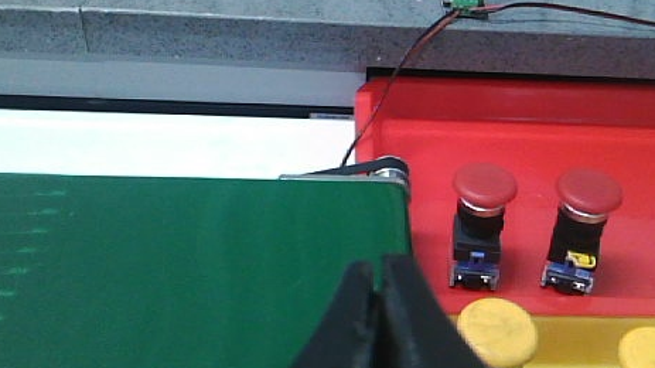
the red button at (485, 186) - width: 1.5 inches
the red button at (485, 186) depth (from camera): 16.2 inches
